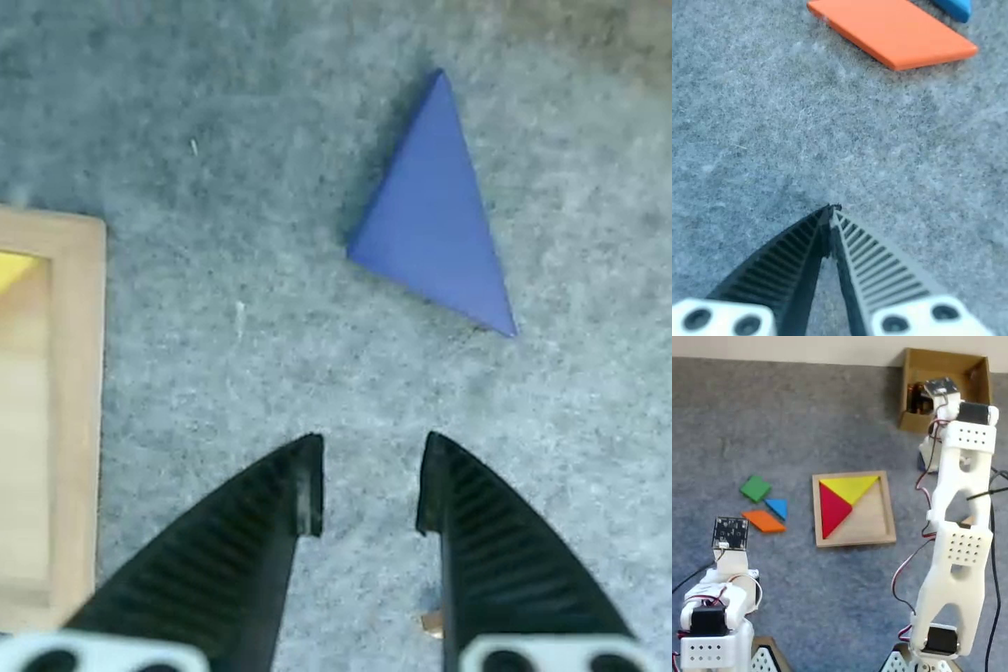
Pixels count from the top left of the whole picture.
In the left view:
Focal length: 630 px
Which one's nearer, pixel x=168, y=403 or the dark blue triangle seen at x=436, y=226?
dark blue triangle seen at x=436, y=226
Estimate the camera's range to pixel x=287, y=206. Answer in millimetres. Digits only.
160
Tell me how far into the scene pixel x=577, y=258 sits, measured from the camera. Answer in millimetres. Digits only.
163
camera to pixel x=26, y=395 distance pls
Answer in millimetres. Digits only.
174
Give me the range from the camera to pixel x=90, y=71. Answer in millimetres. Digits only.
152
What is the depth value of pixel x=364, y=397 (millimetres)? Digits only.
174
